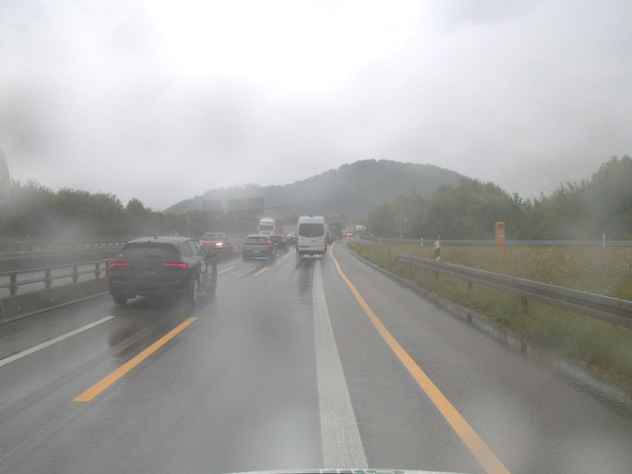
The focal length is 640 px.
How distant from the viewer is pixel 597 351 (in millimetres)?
8034

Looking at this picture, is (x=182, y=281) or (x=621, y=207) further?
(x=621, y=207)

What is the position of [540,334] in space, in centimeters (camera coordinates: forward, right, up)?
(957, 338, -140)

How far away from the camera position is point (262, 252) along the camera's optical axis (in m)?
37.5

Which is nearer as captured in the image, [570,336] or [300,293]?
[570,336]

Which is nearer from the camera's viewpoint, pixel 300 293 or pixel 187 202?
pixel 187 202

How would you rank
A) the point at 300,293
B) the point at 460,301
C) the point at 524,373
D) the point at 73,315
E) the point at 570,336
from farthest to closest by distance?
the point at 300,293 → the point at 460,301 → the point at 73,315 → the point at 570,336 → the point at 524,373

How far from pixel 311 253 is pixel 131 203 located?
26906 mm

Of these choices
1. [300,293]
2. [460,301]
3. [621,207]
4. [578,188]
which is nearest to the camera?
[460,301]

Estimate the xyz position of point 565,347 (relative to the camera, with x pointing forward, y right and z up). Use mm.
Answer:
(8796, 3452, -1460)

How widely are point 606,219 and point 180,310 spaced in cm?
4791

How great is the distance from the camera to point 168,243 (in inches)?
507

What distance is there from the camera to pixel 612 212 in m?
51.9

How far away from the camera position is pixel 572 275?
20.8m

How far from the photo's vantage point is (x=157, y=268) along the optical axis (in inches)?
501

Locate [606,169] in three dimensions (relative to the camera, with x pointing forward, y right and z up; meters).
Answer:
(54.29, 24.85, 5.47)

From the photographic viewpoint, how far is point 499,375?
7.16 m

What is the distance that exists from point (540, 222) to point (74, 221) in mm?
56180

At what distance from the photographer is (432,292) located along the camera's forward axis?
1805cm

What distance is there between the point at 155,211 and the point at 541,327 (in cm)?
759

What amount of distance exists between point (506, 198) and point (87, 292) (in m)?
61.4

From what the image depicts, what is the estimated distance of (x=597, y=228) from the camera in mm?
53698

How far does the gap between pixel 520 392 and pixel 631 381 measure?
1603 millimetres
